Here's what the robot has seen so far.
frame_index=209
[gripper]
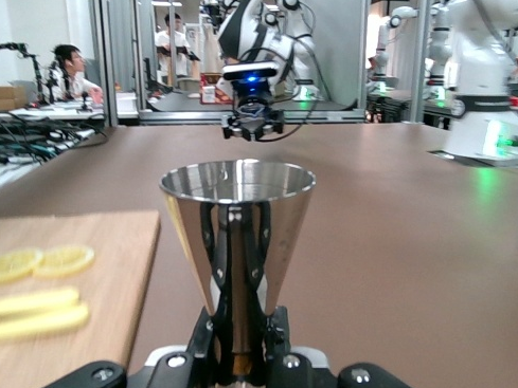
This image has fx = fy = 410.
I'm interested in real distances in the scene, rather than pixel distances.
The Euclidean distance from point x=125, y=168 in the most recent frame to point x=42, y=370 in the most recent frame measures 64.1 cm.
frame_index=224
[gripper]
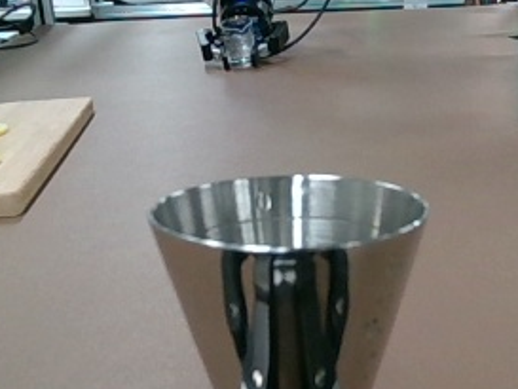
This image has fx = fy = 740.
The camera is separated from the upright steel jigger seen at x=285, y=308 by 11.0 cm.
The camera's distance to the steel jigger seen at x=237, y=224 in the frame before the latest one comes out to 11.0 cm.
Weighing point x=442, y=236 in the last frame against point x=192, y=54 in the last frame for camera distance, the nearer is point x=442, y=236 in the last frame.
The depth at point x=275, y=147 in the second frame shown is 64.1 cm.
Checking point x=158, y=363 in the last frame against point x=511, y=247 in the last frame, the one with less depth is point x=158, y=363 in the last frame.
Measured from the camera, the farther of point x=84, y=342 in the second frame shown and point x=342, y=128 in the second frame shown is point x=342, y=128 in the second frame shown.
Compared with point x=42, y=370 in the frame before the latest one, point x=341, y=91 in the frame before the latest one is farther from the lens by 226.1 cm.
